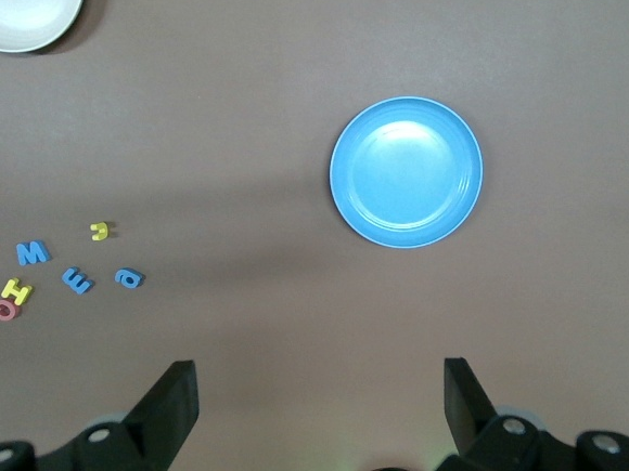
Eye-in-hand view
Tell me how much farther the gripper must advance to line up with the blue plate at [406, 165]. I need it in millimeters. 406
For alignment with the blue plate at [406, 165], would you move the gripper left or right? right
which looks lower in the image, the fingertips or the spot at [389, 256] the fingertips
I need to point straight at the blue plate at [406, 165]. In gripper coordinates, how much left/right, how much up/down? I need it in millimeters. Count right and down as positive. [90, -77]
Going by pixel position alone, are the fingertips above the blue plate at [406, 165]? no
